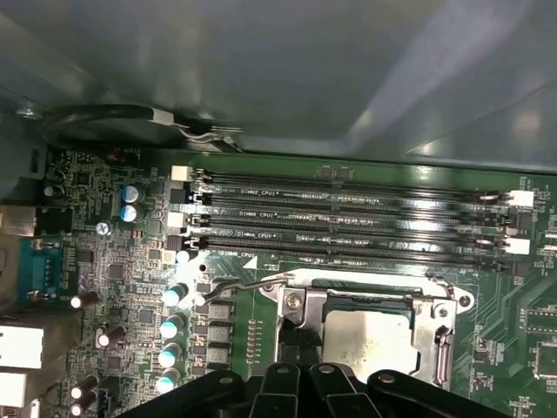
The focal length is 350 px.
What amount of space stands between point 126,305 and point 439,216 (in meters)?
0.158

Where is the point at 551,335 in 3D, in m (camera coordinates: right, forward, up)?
(0.132, 0.165, -0.059)

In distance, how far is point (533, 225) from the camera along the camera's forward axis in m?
0.165

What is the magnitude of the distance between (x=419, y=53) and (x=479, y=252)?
0.410ft

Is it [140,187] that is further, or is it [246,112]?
[140,187]

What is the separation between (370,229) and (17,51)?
0.467ft

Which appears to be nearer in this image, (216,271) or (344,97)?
(344,97)

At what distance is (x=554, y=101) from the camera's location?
0.080 meters

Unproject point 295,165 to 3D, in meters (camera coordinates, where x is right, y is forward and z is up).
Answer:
(0.008, 0.166, 0.023)

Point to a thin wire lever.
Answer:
[221,288]

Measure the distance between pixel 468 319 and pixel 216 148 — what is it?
0.485ft

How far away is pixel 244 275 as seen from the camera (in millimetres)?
168

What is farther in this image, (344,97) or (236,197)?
(236,197)

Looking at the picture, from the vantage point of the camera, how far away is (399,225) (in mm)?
164

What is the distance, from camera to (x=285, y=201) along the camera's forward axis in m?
0.166

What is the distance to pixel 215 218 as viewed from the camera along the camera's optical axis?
6.48 inches

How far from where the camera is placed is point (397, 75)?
0.256 feet

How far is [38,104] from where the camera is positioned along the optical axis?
4.43 inches
